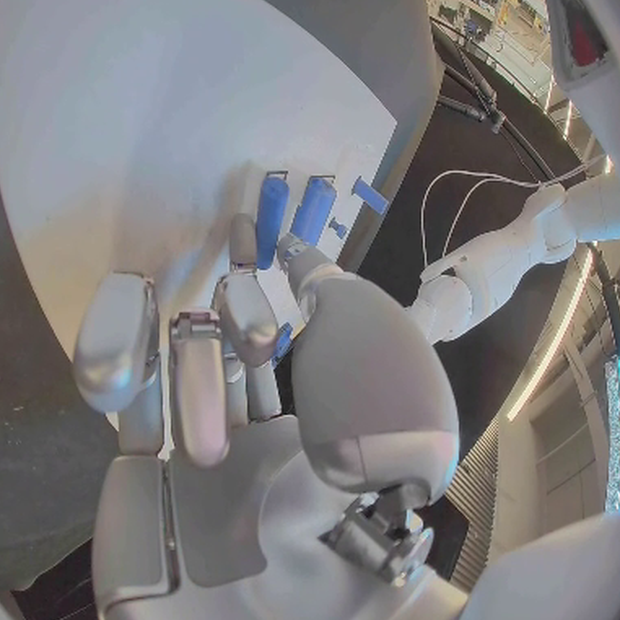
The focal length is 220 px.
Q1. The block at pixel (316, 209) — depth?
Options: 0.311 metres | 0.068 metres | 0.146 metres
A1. 0.146 metres

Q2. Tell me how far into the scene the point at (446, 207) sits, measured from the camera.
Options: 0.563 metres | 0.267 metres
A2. 0.563 metres

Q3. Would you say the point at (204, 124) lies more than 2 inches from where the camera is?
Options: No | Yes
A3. Yes

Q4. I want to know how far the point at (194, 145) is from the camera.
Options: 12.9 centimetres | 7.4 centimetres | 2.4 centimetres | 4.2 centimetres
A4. 7.4 centimetres

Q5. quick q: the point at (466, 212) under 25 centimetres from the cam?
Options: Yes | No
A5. No

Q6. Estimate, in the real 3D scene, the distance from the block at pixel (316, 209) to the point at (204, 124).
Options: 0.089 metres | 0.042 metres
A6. 0.089 metres

